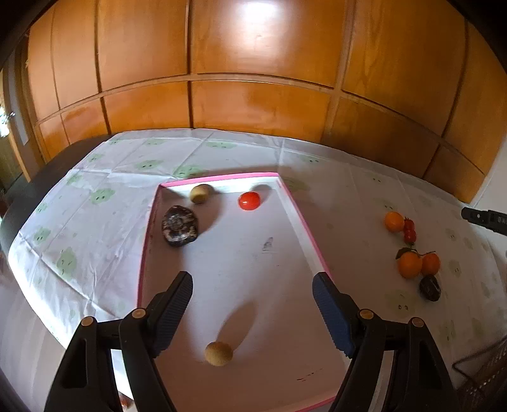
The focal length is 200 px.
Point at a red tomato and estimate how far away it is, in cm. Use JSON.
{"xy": [249, 201], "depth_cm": 26.7}
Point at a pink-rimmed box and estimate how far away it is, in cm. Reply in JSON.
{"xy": [252, 265], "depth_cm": 22.1}
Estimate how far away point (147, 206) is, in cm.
28.1
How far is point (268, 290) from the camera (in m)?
0.201
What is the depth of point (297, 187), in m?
0.334
